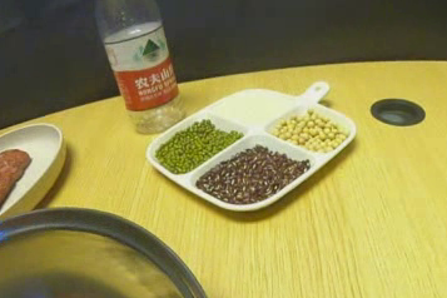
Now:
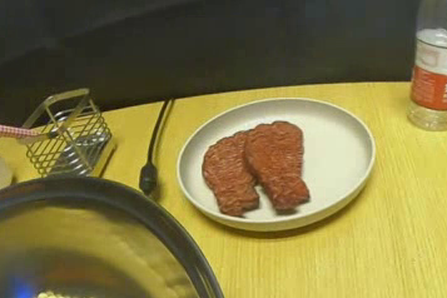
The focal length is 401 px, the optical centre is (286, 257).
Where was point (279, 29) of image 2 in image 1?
[40, 58]
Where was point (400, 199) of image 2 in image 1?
hidden
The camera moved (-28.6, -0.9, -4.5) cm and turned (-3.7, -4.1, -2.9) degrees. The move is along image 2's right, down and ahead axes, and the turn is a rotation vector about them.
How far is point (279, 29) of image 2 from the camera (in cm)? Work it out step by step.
In image 1: (40, 58)
Lens distortion: too large to triangulate
Estimated depth ~ 46.1 cm
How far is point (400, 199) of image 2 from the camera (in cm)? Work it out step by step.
In image 1: hidden, so can't triangulate
Estimated depth ~ 38.1 cm
